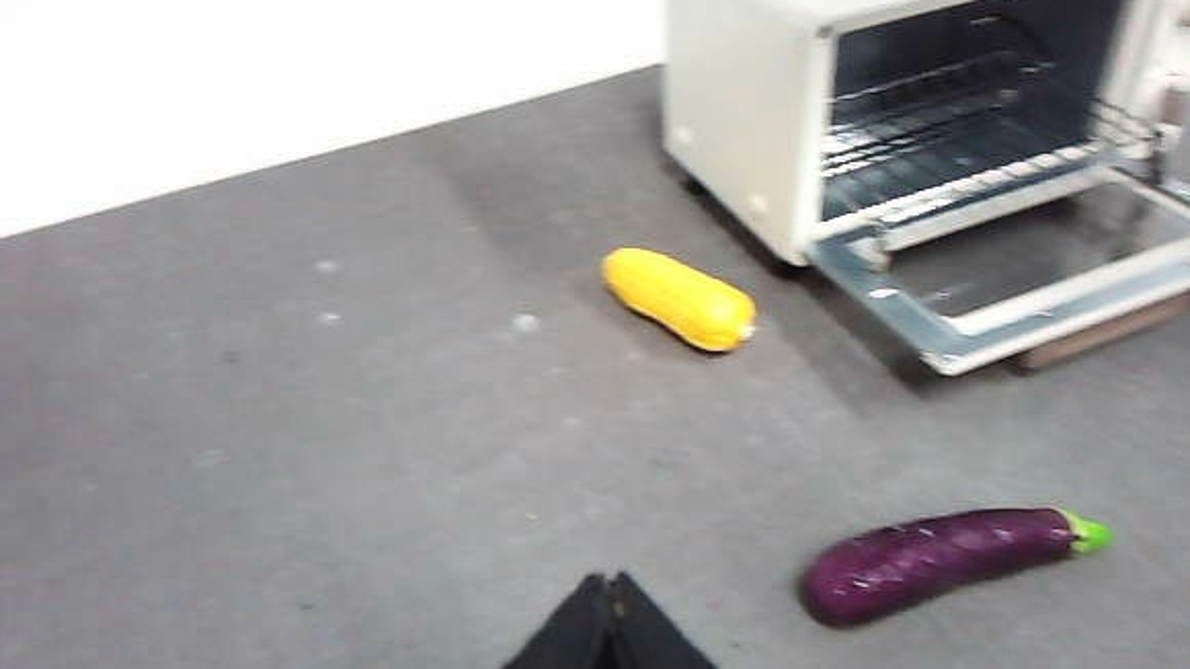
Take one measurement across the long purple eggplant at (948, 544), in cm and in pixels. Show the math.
Actual span: about 3.6 cm
Edge pixels: (939, 515), (961, 585)
Apparent span = sqrt((961 - 939)^2 + (585 - 515)^2) = 73 px
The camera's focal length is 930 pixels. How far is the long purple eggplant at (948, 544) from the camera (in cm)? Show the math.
Depth = focal length * actual span / apparent span = 930 * 3.6 / 73 = 45.9 cm
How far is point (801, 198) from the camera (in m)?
0.633
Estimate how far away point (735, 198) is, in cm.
71.3
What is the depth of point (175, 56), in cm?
78.7
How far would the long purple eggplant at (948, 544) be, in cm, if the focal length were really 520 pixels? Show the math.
Depth = focal length * actual span / apparent span = 520 * 3.6 / 73 = 25.6 cm
